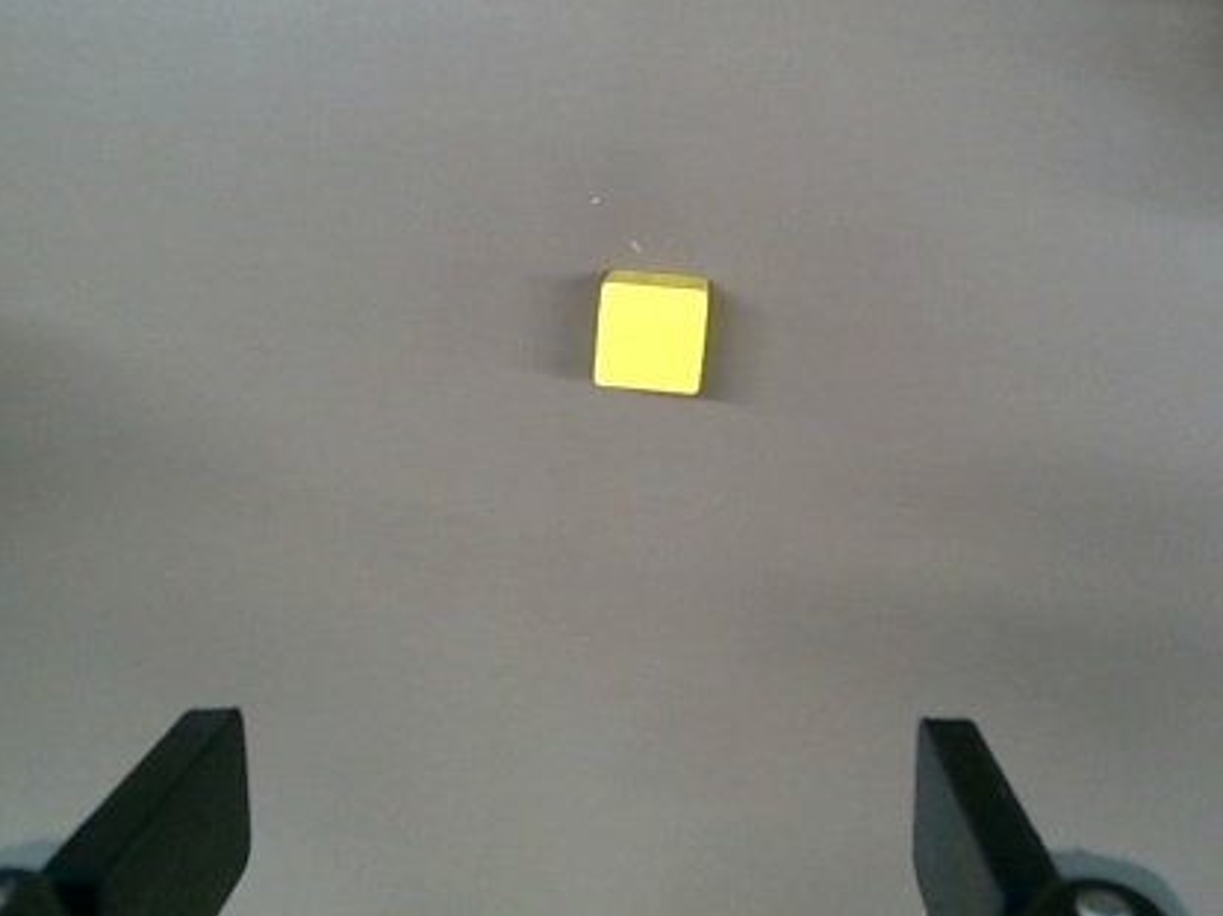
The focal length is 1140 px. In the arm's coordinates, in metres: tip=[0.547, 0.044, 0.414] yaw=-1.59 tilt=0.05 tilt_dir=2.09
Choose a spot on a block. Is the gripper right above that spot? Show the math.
Block: at (652, 337)
Going straight down, the gripper lands at: (673, 345)
Gap right in the image ≈ -0.009 m
Gap up in the image ≈ 0.004 m
Image right, in the arm's axes = (cos(yaw), sin(yaw)) = (cos(-1.59), sin(-1.59)) = (-0.019, -1.000)
Image up, in the arm's axes = (-sin(yaw), cos(yaw)) = (1.000, -0.019)
Move = gap right × image right + gap up × image up = -0.009 × (-0.019, -1.000) + 0.004 × (1.000, -0.019) = (0.004, 0.009) m
New position = tip + move = (0.547, 0.044) + (0.004, 0.009) = (0.551, 0.053) m
Length of the move = √(0.004² + 0.009²) = 0.010 m
Lined up (within 0.02 m)? 0.010 < 0.02, so yes
